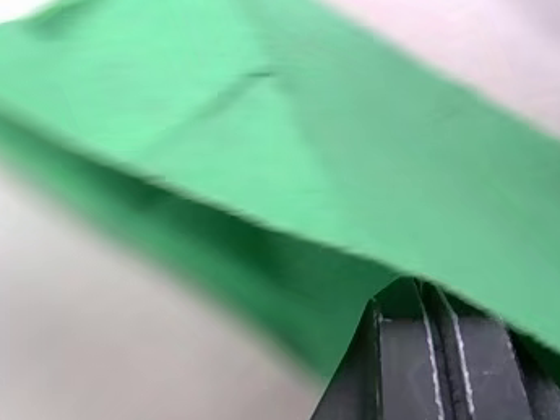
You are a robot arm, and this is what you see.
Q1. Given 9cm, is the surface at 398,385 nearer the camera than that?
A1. Yes

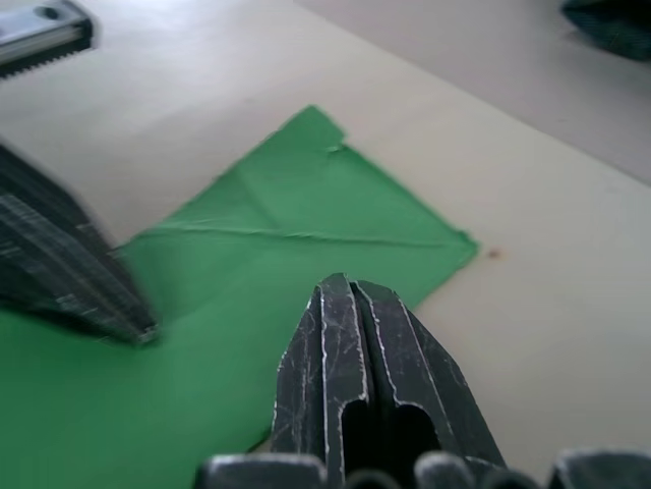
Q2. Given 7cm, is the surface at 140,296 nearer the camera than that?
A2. No

